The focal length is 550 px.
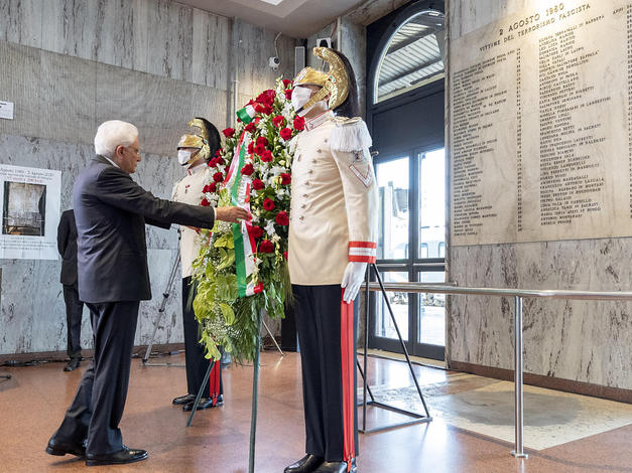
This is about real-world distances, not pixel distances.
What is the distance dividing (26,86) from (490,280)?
528cm

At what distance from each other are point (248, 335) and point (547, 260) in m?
2.98

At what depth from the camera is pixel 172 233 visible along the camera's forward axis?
6.80m

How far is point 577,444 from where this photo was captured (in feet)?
9.93

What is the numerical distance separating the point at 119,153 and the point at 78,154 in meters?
3.87

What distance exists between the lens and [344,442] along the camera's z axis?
2327 mm

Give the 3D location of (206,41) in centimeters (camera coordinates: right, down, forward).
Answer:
(-146, -259, 720)

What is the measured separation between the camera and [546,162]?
15.2 ft

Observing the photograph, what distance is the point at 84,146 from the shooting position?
624 cm

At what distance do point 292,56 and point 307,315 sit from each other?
623 centimetres

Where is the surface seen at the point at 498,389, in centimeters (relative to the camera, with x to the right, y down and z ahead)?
(149, 126, 450)

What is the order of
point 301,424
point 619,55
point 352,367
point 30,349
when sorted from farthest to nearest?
point 30,349
point 619,55
point 301,424
point 352,367

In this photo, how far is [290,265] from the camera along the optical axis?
2502 millimetres

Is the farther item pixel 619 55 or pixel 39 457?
pixel 619 55

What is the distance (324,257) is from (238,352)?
0.76m

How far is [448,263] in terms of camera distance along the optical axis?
5.51 m

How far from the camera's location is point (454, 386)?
4616 millimetres

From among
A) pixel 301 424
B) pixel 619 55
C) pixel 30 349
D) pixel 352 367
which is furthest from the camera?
pixel 30 349

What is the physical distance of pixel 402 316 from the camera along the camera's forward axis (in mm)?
6747

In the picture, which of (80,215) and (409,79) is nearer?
(80,215)

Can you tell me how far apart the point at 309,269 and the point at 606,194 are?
9.59 ft

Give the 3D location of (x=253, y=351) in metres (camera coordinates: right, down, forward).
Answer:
(-0.31, 0.58, 2.72)
